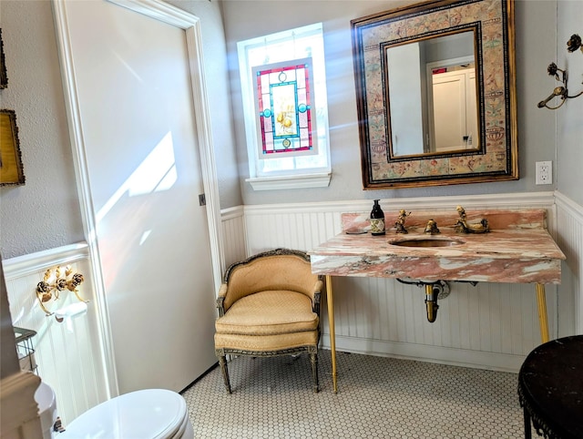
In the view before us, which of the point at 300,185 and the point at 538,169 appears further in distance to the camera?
the point at 300,185

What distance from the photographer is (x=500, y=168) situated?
2230mm

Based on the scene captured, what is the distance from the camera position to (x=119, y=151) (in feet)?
6.94

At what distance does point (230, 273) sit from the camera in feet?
8.71

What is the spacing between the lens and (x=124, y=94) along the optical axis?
2.15 meters

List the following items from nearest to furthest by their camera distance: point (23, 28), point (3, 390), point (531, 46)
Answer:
1. point (3, 390)
2. point (23, 28)
3. point (531, 46)

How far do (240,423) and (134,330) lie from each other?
72cm

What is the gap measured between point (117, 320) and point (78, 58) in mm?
1246

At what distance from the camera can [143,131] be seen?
7.41 feet

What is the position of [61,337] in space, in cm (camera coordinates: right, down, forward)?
(-99, 51, 179)

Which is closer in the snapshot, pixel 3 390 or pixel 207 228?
pixel 3 390

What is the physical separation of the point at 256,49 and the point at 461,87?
139 centimetres

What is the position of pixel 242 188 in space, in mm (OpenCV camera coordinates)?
(-349, -225, 2988)

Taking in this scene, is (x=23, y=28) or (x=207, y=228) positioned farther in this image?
(x=207, y=228)

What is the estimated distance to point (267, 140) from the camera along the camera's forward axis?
290 centimetres

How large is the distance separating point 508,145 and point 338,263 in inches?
43.5

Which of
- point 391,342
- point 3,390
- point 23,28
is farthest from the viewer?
point 391,342

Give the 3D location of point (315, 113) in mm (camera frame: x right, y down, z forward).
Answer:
(157, -691, 2721)

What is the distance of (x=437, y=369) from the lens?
249cm

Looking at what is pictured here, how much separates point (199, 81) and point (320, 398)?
2002 mm

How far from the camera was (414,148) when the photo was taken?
7.93 ft

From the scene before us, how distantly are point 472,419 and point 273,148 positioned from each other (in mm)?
1963

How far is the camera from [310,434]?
198cm
